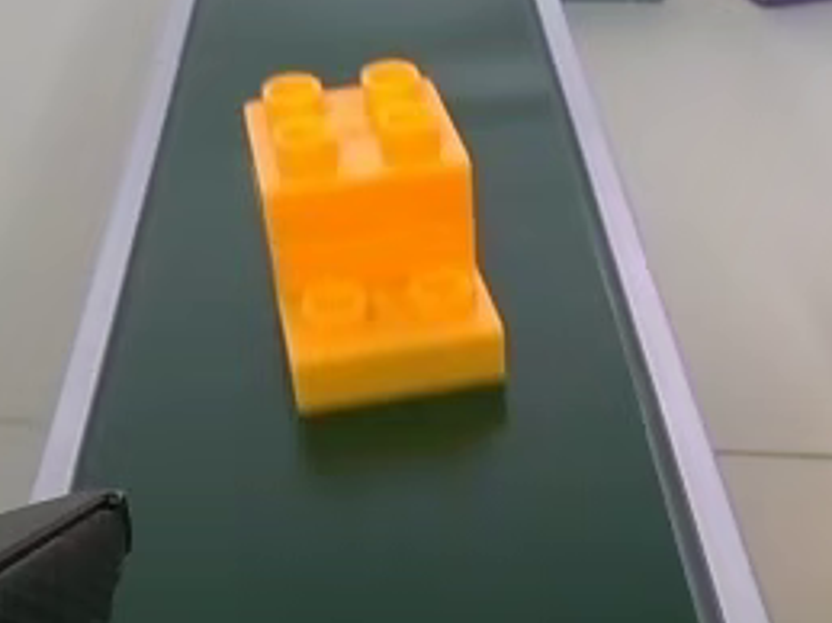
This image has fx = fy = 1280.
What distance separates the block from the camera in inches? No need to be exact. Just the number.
7

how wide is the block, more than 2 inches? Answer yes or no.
no

